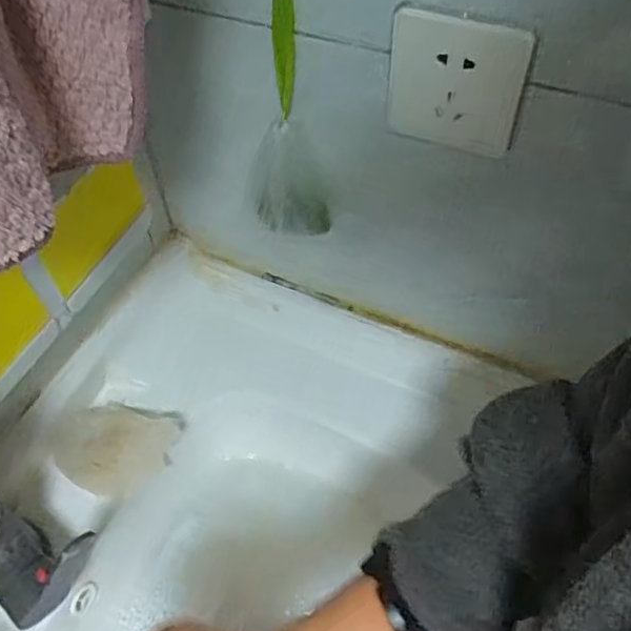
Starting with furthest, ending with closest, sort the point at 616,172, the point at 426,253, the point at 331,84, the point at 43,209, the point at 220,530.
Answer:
the point at 220,530, the point at 426,253, the point at 331,84, the point at 616,172, the point at 43,209

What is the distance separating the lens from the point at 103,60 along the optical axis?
0.29 metres

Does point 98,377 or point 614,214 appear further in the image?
point 98,377

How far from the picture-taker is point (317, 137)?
1.634ft

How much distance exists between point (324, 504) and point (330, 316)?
0.20 meters

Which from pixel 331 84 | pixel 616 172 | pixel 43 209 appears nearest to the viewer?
pixel 43 209

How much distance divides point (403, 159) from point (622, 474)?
280 millimetres

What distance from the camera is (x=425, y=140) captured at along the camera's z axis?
464 millimetres

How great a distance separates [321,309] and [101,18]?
0.45m

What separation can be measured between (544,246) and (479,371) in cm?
17.7

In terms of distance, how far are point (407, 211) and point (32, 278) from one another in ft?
0.99

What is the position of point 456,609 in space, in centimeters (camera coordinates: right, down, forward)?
(7.7, 16.1, 35.4)

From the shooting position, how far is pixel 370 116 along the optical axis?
46.4 cm

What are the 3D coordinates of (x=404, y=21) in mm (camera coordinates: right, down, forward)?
(55, -183, 397)

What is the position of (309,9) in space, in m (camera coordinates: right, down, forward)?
(-0.004, -0.204, 0.425)

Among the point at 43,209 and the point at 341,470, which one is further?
the point at 341,470

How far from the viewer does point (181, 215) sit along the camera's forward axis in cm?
69.7

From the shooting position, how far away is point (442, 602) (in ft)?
1.17

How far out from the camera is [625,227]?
1.489 ft

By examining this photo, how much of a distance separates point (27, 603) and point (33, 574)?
0.066 feet

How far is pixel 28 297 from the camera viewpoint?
471mm

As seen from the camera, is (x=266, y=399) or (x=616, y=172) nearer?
(x=616, y=172)

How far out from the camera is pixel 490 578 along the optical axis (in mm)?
348
